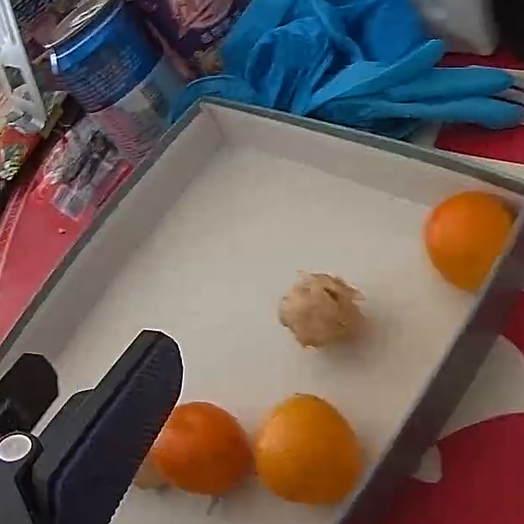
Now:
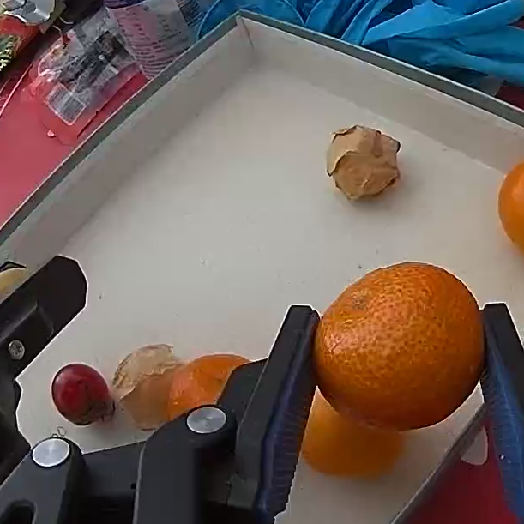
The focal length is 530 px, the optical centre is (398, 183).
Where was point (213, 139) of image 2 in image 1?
[195, 217]
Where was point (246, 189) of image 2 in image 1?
[223, 259]
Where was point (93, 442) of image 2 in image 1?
hidden
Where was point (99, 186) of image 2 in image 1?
[101, 272]
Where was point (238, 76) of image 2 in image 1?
[212, 156]
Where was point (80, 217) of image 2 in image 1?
[89, 301]
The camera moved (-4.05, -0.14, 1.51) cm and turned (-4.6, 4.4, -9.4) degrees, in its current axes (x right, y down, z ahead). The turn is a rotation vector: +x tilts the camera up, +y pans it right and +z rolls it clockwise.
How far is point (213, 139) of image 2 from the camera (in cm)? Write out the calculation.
Match in image 1: (195, 217)
Lens distortion: too large to triangulate
Estimated depth ≈ 24.8 cm
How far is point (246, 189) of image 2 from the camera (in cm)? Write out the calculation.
Match in image 1: (223, 259)
Lens distortion: too large to triangulate
Estimated depth ≈ 22.5 cm
